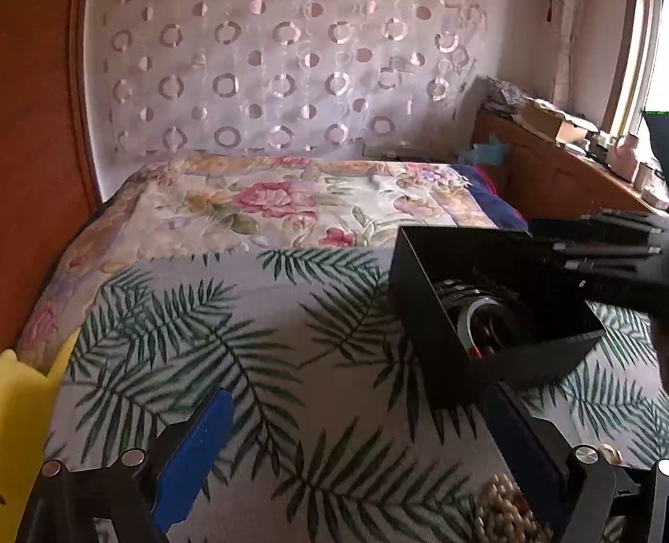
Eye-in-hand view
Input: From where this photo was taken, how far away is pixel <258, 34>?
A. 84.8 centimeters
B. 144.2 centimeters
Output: B
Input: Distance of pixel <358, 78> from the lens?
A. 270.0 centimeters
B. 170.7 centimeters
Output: B
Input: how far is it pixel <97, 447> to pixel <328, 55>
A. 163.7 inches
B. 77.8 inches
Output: B
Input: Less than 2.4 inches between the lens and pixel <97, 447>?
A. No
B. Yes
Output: A
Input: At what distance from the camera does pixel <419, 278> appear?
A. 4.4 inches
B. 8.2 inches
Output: B
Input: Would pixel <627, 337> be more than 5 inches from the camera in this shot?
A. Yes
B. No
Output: A
